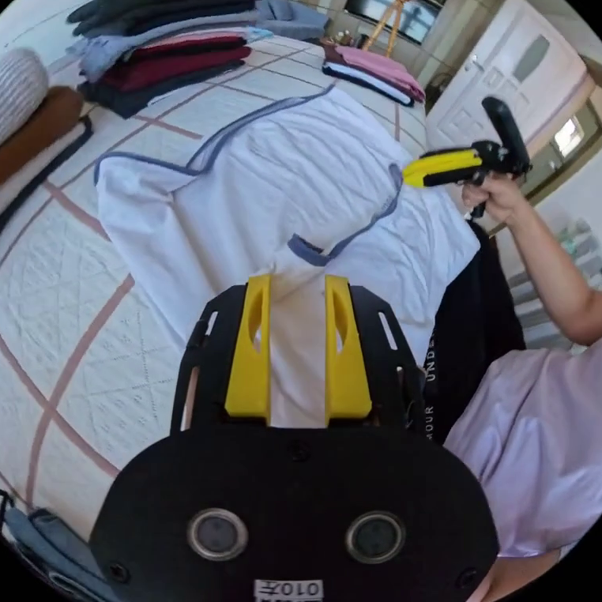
1. Compute the depth difference, the point at (x=396, y=147) minus the point at (x=237, y=186).
around 5.0 inches
2. Compute the depth difference, the point at (x=96, y=231) minus the point at (x=235, y=348).
around 3.1 inches
3. Compute the depth difference, the point at (x=318, y=133) minus the point at (x=147, y=294).
around 5.2 inches
4. Along the viewing direction, how far away is the point at (x=402, y=210)?
around 10.7 inches
5. What distance separates the point at (x=235, y=348) from the point at (x=318, y=133)?
around 14.3 inches
